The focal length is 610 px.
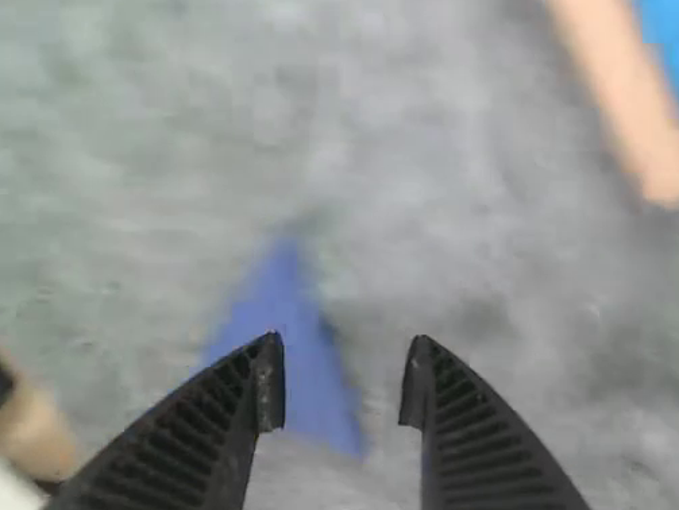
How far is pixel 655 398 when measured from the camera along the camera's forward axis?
0.152 metres

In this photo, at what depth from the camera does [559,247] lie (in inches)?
5.28

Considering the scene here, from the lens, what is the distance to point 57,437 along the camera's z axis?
0.167m

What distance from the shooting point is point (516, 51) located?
0.115m

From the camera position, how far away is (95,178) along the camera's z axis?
0.130 metres

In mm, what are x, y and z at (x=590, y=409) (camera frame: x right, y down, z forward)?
(62, 38, 155)

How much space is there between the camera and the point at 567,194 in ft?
0.421

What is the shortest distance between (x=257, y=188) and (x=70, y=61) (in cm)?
4.4

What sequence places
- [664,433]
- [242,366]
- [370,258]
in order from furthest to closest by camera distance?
1. [664,433]
2. [370,258]
3. [242,366]

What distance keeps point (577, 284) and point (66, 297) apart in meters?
0.118

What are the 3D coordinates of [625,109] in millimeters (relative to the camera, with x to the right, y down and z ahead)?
(51, -26, 112)

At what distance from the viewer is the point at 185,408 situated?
10.1cm

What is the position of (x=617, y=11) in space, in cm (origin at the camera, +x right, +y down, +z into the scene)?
(4.6, -4.0, 10.4)

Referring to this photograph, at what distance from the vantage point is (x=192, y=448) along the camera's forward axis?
0.093 m

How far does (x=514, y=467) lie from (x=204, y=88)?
8.7cm

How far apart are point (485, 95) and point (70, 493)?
0.319 ft

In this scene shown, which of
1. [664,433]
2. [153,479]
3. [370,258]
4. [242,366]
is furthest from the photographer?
[664,433]

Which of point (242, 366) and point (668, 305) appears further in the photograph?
point (668, 305)

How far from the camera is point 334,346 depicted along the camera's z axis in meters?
0.148

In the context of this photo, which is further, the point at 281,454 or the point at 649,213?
the point at 281,454

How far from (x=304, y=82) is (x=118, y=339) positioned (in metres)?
0.079

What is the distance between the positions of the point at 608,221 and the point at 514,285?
0.076ft
